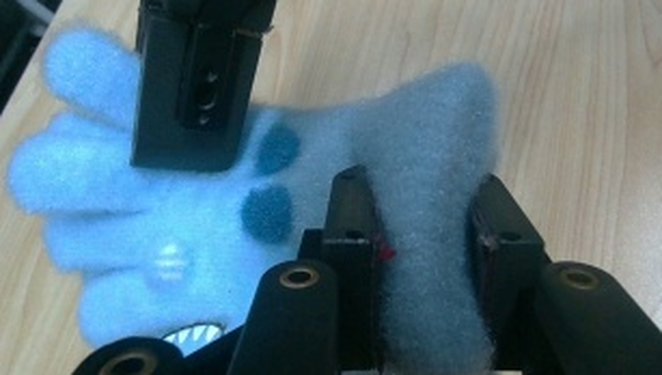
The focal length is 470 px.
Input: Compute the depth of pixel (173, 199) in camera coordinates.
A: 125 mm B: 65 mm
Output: A: 125 mm
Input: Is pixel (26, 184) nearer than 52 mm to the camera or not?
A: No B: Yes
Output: A: No
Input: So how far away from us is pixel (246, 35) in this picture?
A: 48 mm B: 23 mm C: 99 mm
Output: C: 99 mm
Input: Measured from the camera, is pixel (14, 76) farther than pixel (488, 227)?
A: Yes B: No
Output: A: Yes
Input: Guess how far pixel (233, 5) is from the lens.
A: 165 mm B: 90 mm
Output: B: 90 mm
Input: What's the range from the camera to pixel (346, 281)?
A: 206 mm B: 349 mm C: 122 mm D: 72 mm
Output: D: 72 mm
